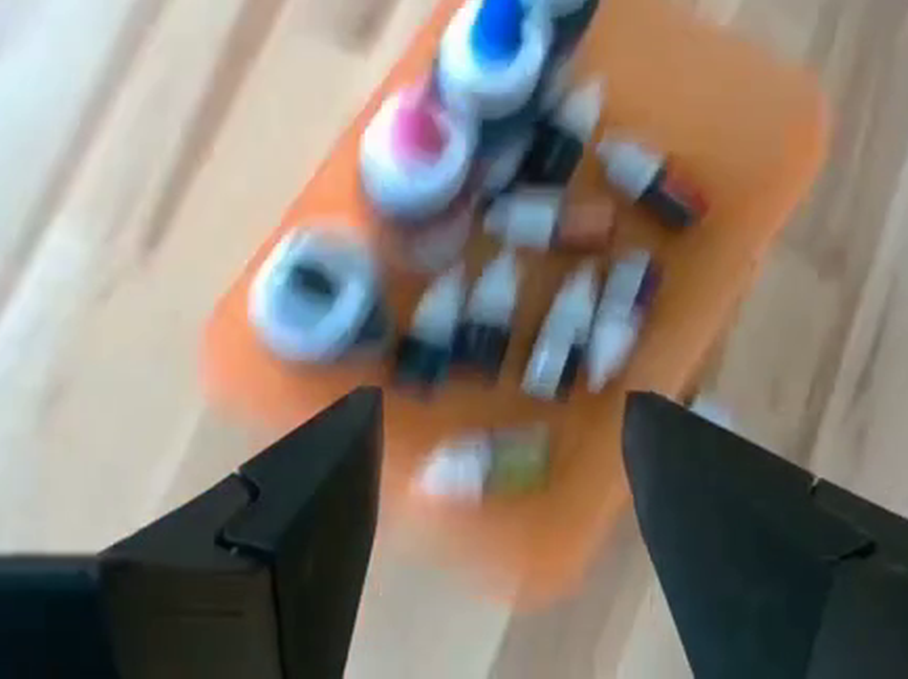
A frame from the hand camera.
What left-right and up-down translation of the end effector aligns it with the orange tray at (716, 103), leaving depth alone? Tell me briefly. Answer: Just 9.9 centimetres to the right and 3.9 centimetres up.
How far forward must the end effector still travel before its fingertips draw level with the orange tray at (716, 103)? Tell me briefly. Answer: The orange tray at (716, 103) is 19.8 centimetres ahead.
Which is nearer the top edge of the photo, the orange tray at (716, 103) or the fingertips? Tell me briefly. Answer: The orange tray at (716, 103) is nearer the top of the photo than the fingertips.
